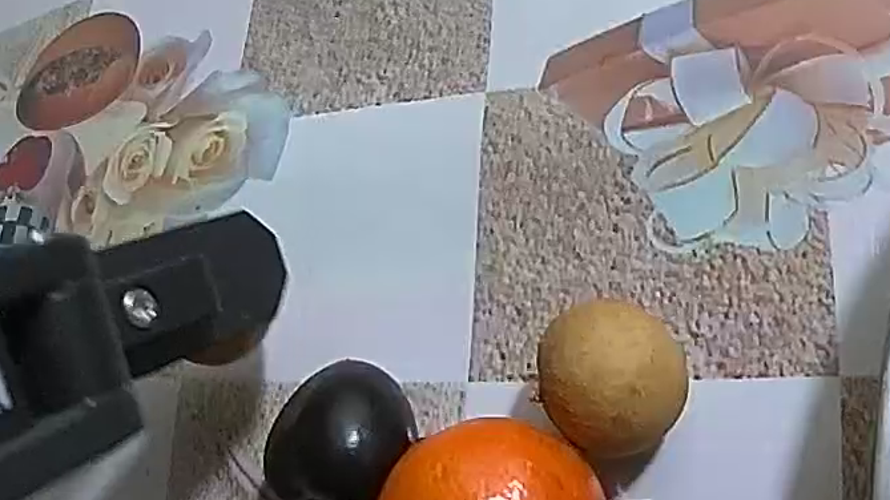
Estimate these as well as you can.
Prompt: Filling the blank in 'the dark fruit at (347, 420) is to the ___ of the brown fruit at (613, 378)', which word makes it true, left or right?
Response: left

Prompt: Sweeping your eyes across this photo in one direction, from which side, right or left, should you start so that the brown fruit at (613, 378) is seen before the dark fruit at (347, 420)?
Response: right

